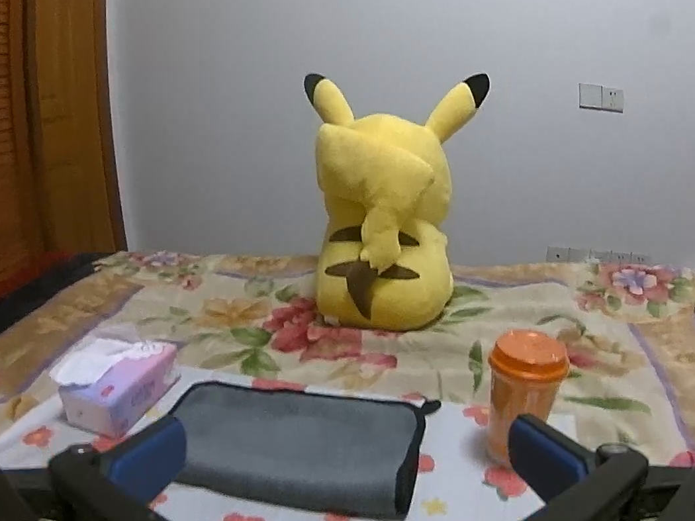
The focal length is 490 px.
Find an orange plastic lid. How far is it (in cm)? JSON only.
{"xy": [533, 355], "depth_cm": 44.5}
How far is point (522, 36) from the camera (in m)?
1.454
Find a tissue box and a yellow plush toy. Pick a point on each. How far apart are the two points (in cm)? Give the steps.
Tissue box: at (106, 406), depth ≈ 50.9 cm
Yellow plush toy: at (382, 167), depth ≈ 72.8 cm
Difference across the image ≈ 46.4 cm
Depth difference = 72.8 − 50.9 = 21.9 cm
Distance = √(difference across the image² + depth difference²) = √(46.4² + 21.9²) = 51.3 cm
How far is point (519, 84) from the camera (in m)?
1.525
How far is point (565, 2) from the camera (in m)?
1.362
